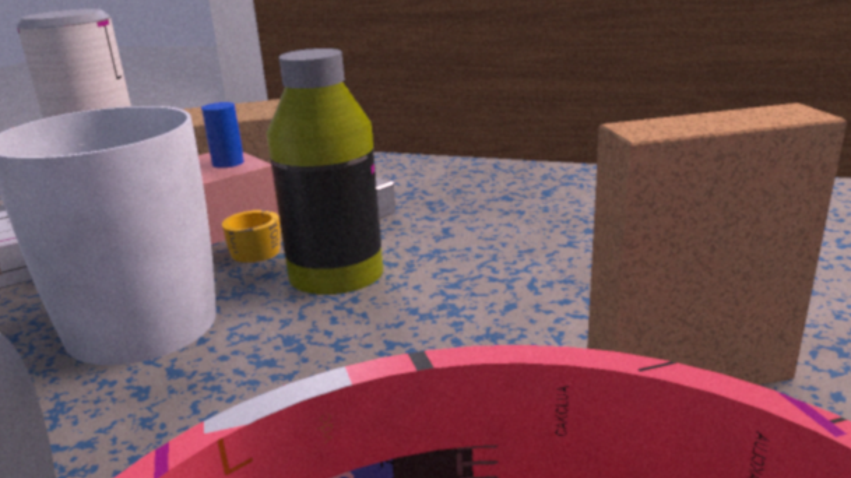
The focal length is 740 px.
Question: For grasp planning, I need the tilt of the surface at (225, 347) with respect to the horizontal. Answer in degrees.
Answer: 0

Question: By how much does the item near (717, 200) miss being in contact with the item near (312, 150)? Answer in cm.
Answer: 13

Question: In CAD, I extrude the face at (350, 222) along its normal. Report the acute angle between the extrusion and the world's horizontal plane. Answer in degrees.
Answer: 0

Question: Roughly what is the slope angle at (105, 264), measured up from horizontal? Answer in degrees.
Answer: 86

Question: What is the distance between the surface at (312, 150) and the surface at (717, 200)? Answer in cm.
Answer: 18

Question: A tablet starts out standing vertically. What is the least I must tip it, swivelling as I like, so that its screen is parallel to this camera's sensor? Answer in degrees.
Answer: 23

